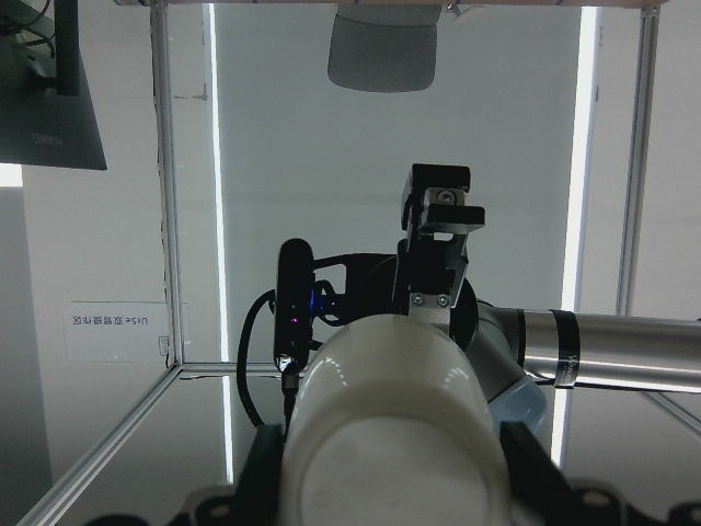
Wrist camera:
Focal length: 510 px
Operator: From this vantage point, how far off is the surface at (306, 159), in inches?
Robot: 94.6 in
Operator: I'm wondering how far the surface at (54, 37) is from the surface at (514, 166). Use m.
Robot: 1.947 m
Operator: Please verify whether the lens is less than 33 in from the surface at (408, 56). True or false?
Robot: False
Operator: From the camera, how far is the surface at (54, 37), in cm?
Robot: 99.9 cm
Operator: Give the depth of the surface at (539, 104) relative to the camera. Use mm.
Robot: 2348 mm
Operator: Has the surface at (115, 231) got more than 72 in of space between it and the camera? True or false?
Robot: True
